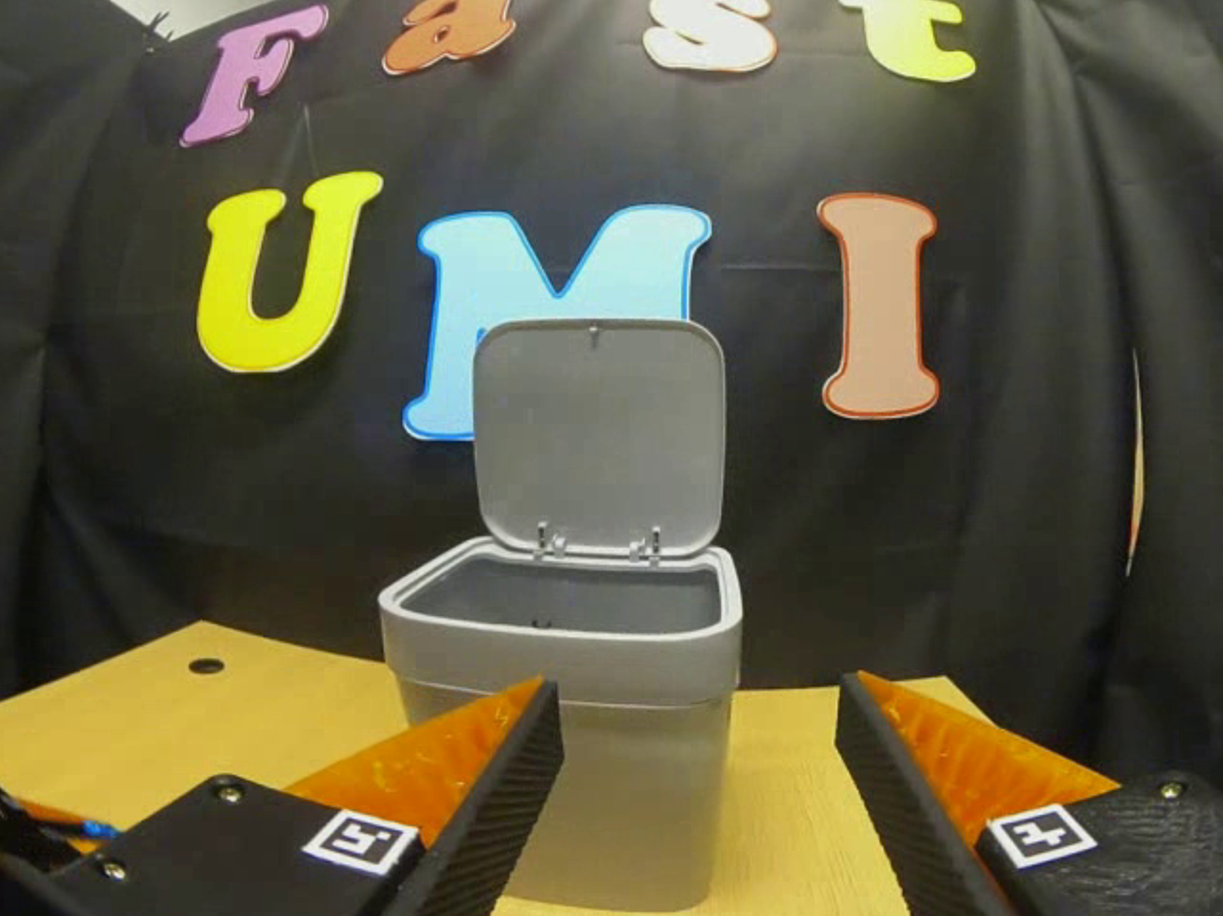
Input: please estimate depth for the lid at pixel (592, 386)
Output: About 43.0 centimetres from the camera.
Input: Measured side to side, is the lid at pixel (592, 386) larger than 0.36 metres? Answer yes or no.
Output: no
